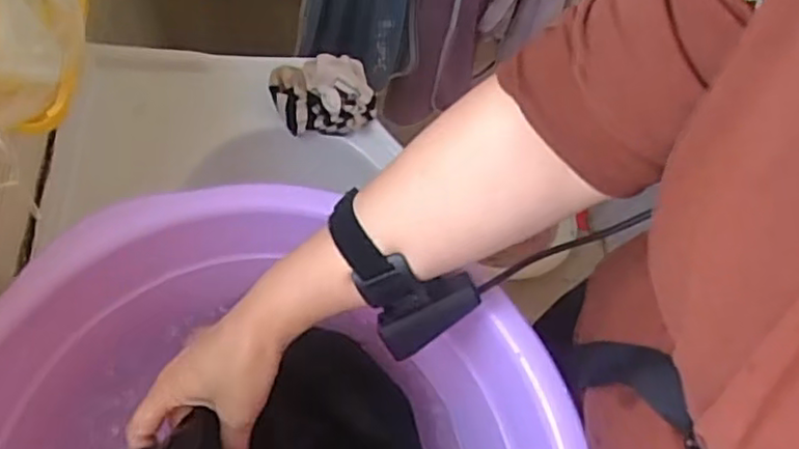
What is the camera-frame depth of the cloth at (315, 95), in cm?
74.8
